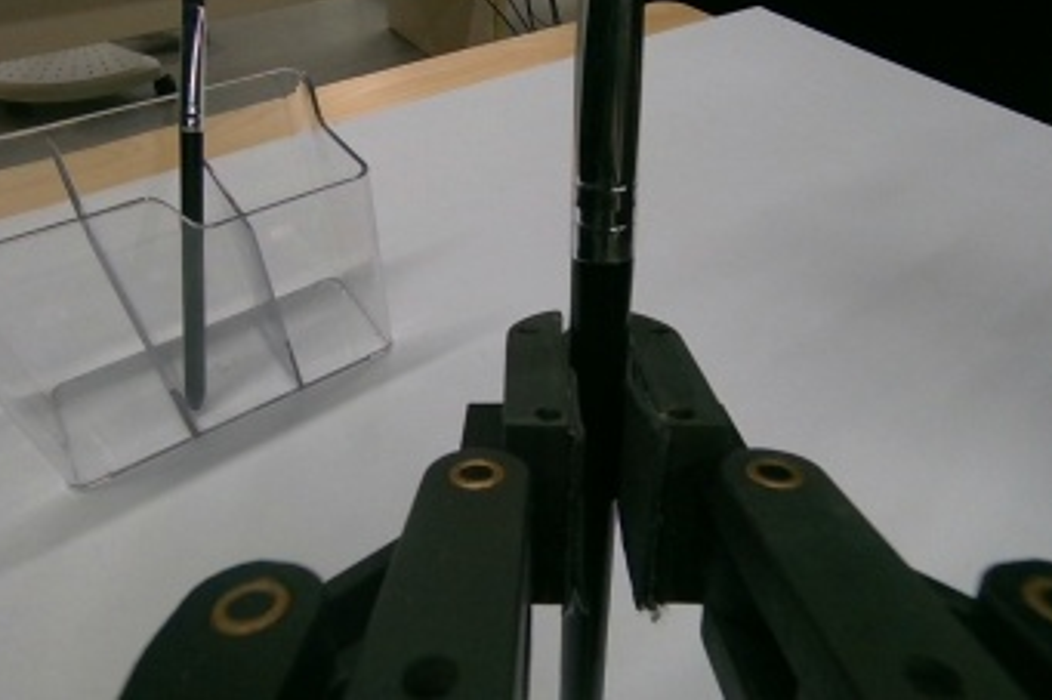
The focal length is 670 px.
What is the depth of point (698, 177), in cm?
38.7
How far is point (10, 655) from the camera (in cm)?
19.4
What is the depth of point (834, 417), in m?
0.263
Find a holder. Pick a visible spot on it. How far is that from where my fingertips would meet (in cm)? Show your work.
Where the fingertips would meet: at (576, 373), depth ≈ 11.4 cm
Holder: at (87, 260), depth ≈ 18.6 cm
Forward = object depth − fingertip depth = 18.6 − 11.4 = 7.2 cm
Right of the fingertips ≈ -13.0 cm
Down from the fingertips ≈ -2.7 cm
Total distance = √(forward² + right² + down²) = √(7.2² + (-13.0)² + (-2.7)²) = 15.1 cm
